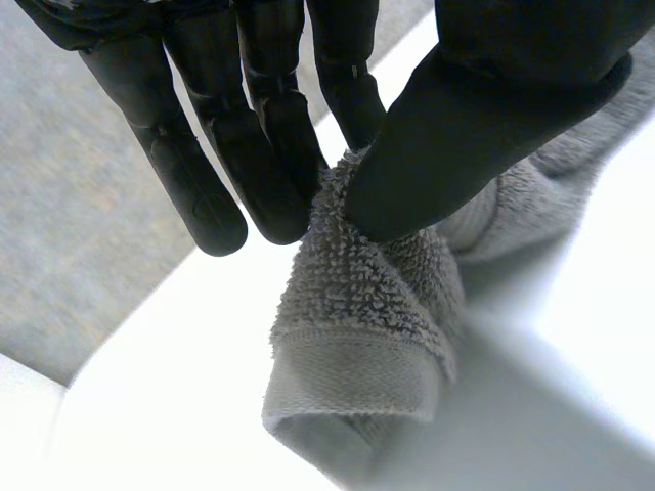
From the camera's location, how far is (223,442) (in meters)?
0.276

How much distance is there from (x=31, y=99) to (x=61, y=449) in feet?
1.429

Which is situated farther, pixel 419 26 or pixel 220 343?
pixel 419 26

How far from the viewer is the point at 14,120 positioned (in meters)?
0.515

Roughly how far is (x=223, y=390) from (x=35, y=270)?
0.424m

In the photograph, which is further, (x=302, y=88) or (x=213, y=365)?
(x=302, y=88)

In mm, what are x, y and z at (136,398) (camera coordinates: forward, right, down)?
(416, -200, 156)

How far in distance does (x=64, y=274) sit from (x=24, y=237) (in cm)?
7.2

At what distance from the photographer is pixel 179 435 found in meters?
0.317

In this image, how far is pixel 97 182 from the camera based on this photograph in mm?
571

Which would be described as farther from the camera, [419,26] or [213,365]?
[419,26]

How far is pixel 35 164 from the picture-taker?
0.535m

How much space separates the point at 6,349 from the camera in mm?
579

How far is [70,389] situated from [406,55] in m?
0.709

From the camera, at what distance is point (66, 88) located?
527 mm

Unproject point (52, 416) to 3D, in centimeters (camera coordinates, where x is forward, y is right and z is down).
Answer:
(53.3, -36.9, 22.5)

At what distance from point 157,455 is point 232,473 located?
0.354 ft

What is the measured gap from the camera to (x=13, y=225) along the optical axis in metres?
0.544

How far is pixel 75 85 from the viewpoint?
531 millimetres

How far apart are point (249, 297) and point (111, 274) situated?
0.325 m

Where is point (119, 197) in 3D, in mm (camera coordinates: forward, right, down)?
(587, -308, -75)
